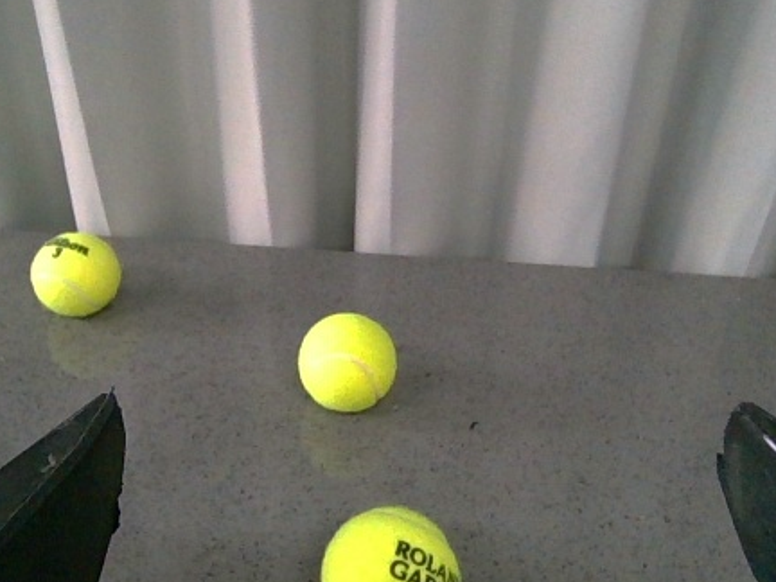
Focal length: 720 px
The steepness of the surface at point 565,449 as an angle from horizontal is 0°.
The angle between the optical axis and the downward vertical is 58°.
